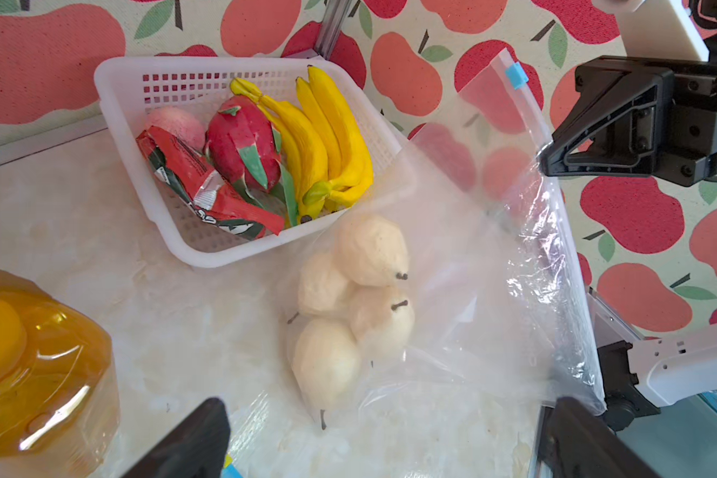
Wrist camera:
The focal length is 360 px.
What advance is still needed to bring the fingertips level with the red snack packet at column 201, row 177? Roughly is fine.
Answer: ~26 centimeters
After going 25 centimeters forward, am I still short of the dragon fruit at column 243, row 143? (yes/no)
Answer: Yes
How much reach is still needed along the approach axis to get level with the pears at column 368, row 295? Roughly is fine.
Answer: ~21 centimeters
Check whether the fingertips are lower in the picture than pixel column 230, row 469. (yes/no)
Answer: No
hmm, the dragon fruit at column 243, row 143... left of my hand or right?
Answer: Left
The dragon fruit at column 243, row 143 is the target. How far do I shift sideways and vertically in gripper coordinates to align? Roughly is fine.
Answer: Left: 18 centimeters and down: 5 centimeters
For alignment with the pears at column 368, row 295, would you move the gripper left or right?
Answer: Left
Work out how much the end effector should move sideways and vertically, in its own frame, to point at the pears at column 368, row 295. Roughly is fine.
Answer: Left: 2 centimeters and down: 14 centimeters
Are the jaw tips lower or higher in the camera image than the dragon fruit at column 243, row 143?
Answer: Lower
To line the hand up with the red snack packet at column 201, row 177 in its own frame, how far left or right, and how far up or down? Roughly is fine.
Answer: Left: 18 centimeters and down: 5 centimeters
